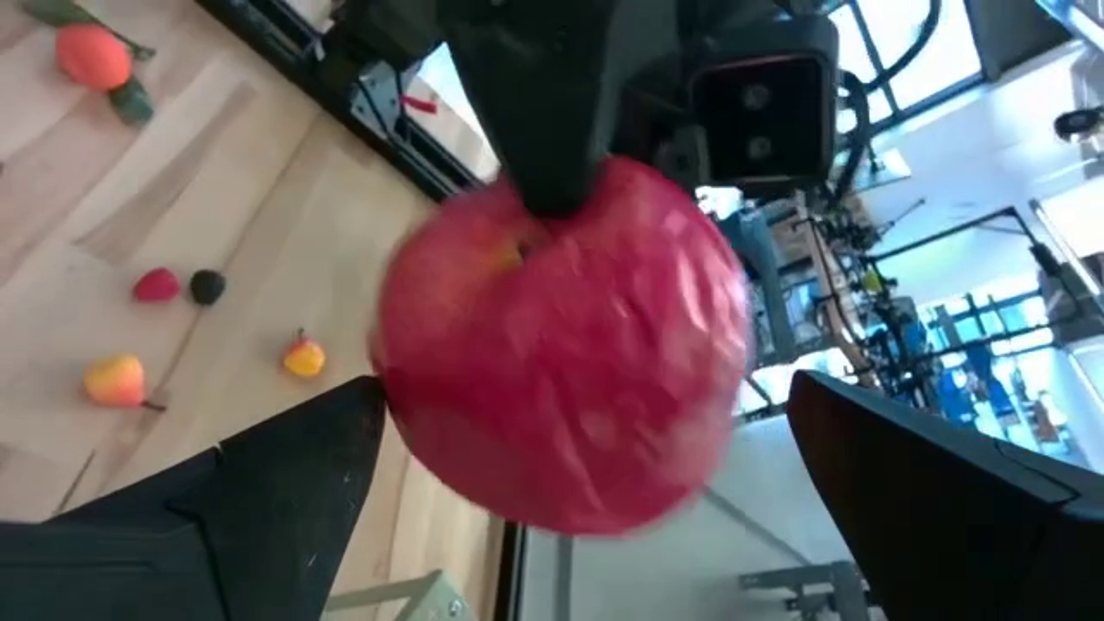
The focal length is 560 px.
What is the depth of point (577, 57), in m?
0.121
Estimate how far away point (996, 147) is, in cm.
413.5
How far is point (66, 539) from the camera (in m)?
0.044
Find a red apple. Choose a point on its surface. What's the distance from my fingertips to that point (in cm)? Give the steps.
Where the fingertips would meet: at (604, 402), depth ~ 10.9 cm
Red apple: at (561, 352), depth ~ 8.9 cm
Ahead = object depth - fingertip depth = 8.9 - 10.9 = -2.0 cm
Right of the fingertips ~ -0.9 cm
Down from the fingertips ~ -1.1 cm
Straight-line distance = sqrt(ahead**2 + right**2 + down**2) = sqrt((-2.0)**2 + (-0.9)**2 + (-1.1)**2) = 2.5 cm
